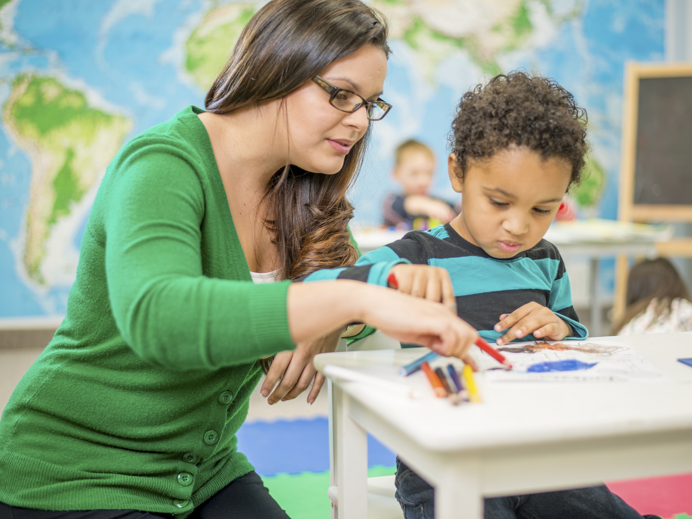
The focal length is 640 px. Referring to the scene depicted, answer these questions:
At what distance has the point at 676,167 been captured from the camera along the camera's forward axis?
391 centimetres

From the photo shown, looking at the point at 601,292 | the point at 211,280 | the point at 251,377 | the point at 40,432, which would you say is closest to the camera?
the point at 211,280

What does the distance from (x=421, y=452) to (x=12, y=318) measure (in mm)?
3596

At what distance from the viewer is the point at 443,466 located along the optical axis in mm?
585

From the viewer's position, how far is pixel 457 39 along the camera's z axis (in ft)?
13.8

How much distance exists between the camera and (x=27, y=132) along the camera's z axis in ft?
11.7

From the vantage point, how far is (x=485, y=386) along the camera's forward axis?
72cm

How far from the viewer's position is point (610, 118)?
4.39 m

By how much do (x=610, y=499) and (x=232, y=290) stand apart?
0.70m

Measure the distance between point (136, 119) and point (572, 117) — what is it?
3.16 m

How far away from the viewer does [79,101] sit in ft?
11.9

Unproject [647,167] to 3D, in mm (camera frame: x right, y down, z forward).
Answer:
(1886, -574, 3962)

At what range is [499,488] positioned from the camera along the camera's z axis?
1.97ft

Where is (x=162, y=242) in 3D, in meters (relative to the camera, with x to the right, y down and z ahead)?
(-0.22, -0.02, 0.76)

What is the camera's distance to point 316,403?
2699 millimetres

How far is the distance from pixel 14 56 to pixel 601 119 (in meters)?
3.67

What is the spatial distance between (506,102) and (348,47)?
0.27 m

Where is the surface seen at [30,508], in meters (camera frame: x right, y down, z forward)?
(-0.44, 0.35, 0.90)

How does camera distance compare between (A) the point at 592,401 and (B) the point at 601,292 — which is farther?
(B) the point at 601,292

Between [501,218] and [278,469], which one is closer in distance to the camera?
[501,218]

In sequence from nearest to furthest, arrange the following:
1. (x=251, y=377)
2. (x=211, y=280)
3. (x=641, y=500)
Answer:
(x=211, y=280) < (x=251, y=377) < (x=641, y=500)

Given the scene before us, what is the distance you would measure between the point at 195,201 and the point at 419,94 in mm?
3509

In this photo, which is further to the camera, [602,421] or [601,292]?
[601,292]
